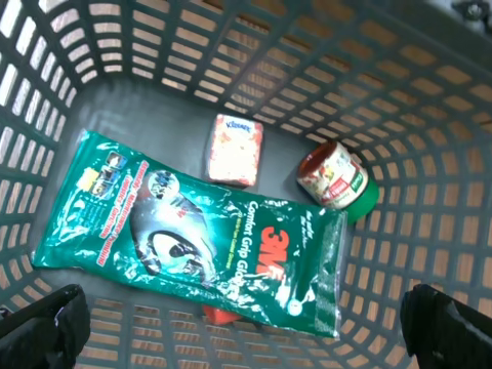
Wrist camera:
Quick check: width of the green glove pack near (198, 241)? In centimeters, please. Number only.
11.9
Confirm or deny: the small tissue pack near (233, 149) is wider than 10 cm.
no
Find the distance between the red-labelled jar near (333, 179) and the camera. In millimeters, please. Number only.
368
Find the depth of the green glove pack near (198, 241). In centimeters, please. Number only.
33.5
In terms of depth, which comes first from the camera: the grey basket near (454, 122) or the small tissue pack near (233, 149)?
grey basket
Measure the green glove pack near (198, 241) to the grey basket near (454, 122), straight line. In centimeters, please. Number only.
26.7
